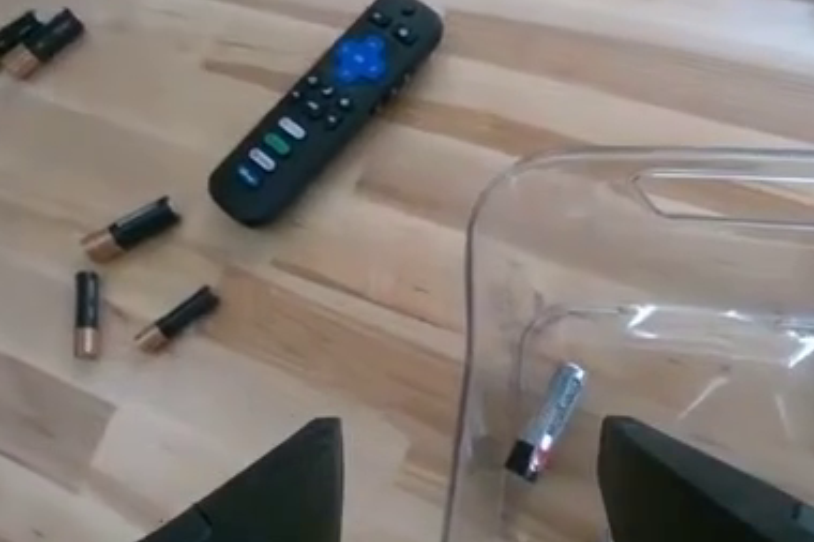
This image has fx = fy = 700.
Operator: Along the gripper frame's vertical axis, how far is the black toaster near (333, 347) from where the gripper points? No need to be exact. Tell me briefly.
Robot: I can't spot any black toaster.
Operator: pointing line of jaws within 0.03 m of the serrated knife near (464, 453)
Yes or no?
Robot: I don't see a serrated knife.
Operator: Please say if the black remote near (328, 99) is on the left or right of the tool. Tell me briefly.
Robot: Looks like left.
